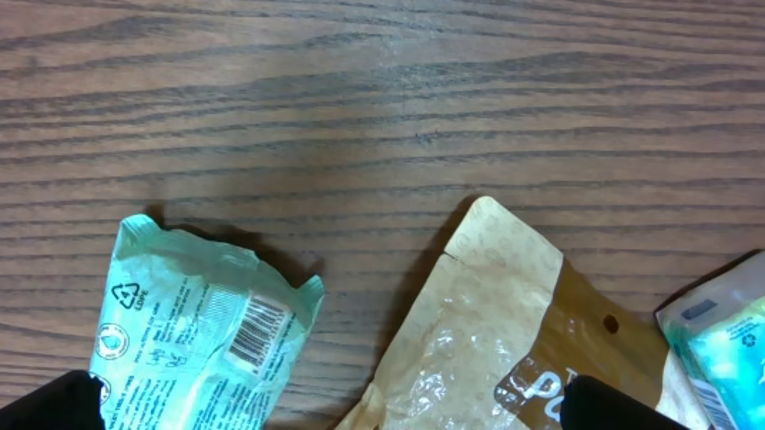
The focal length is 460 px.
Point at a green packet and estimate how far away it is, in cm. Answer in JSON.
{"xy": [205, 318], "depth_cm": 16.6}
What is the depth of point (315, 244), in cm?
18.5
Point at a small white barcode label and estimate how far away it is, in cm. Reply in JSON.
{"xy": [265, 311], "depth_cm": 16.8}
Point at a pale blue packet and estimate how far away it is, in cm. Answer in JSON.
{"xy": [731, 323], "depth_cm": 16.7}
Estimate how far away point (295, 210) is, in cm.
18.1
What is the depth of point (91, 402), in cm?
9.2
